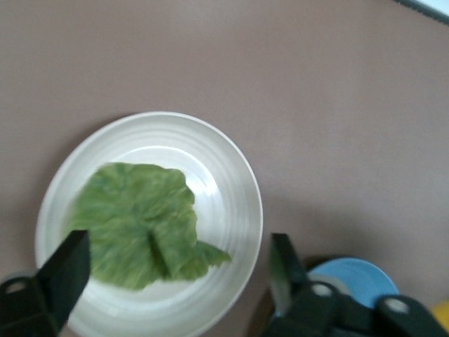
Determine whether the beige-white plate at x=169, y=311 is within 10 centimetres of the end-effector fingertips. Reply YES or NO. -> NO.
